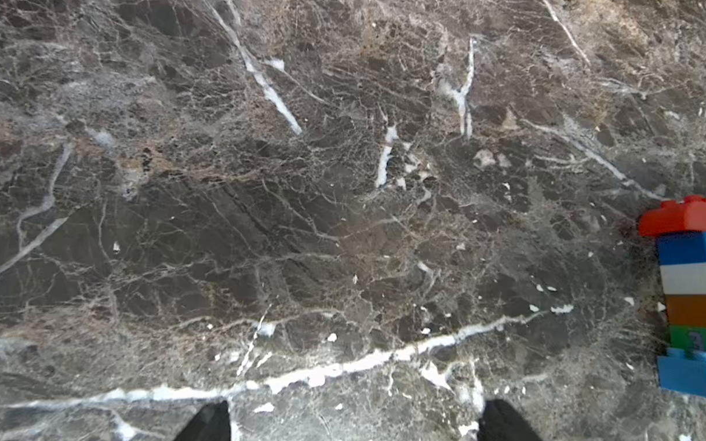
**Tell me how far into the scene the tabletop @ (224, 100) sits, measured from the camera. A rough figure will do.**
8 inches

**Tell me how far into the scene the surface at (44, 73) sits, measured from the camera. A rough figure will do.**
7 inches

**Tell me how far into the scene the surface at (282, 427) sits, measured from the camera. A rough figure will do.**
8 inches

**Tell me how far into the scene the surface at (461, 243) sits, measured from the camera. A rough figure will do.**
10 inches

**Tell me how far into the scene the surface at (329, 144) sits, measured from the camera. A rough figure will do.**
9 inches

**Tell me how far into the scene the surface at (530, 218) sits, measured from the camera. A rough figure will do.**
10 inches

